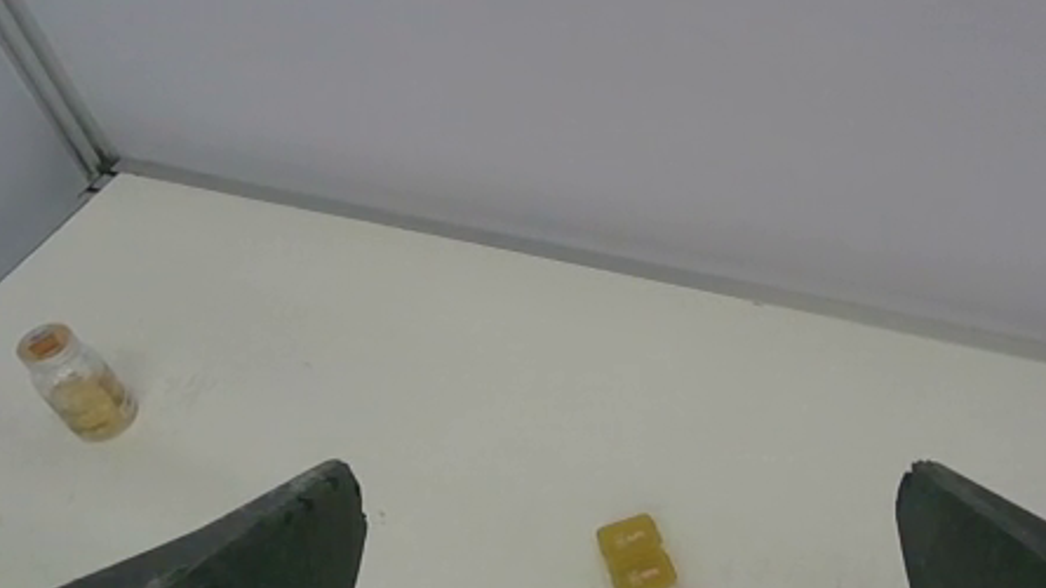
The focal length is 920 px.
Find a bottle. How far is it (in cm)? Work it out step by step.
Pixel: (76, 379)
Endpoints: (31, 330), (119, 431)
Apparent size = √((119 - 31)² + (431 - 330)²) = 134 px
Actual size ≈ 10.2 cm
Distance = focal length · actual size / apparent size = 920 · 10.2 / 134 = 70.0 cm
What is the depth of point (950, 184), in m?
0.682
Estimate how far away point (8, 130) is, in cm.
92.4
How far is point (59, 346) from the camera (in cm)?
67.9
